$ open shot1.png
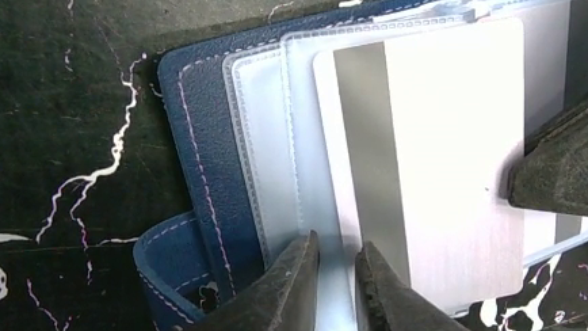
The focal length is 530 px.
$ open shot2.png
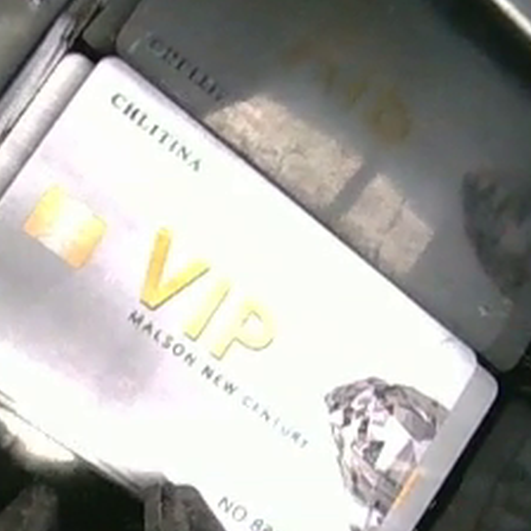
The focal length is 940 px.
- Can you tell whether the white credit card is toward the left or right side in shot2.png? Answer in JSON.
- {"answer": "left"}
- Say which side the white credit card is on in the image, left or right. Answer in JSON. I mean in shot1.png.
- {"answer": "right"}
